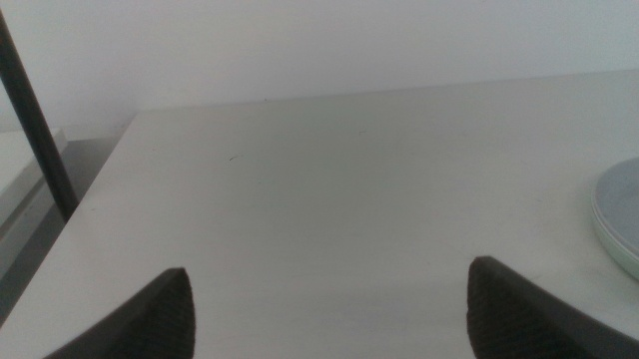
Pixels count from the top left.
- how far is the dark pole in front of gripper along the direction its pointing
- 0.281 meters
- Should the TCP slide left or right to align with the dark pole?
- left
